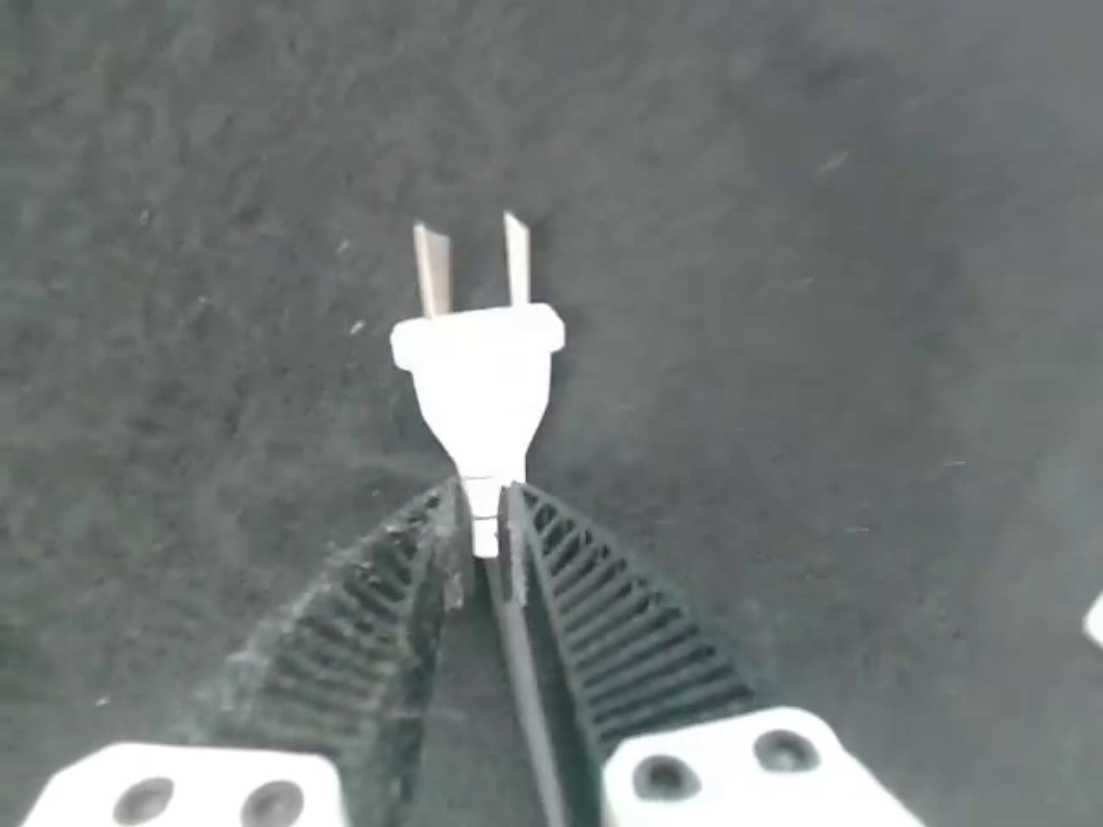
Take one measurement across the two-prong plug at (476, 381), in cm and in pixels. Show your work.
Physical size: about 2.5 cm
Edges: (419, 403), (559, 351)
Size in pixels = sqrt((559 - 419)^2 + (403 - 351)^2) = 149 px
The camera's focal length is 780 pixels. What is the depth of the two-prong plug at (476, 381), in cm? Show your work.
Depth = focal length * physical size / size in pixels = 780 * 2.5 / 149 = 13.1 cm
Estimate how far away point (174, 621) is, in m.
0.12
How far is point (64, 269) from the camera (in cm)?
10.8
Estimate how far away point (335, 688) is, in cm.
8.5
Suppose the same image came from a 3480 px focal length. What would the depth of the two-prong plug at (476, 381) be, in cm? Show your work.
Depth = focal length * physical size / size in pixels = 3480 * 2.5 / 149 = 58.4 cm
